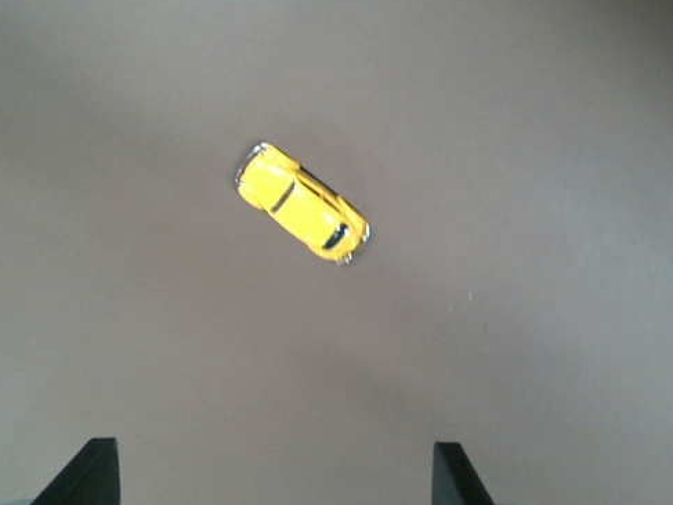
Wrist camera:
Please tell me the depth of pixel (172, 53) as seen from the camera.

Its depth is about 0.402 metres.

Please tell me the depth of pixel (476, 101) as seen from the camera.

Its depth is about 0.406 metres.

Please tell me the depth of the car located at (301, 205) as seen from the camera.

Its depth is about 0.396 metres.

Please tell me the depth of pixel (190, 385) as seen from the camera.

Its depth is about 0.478 metres.

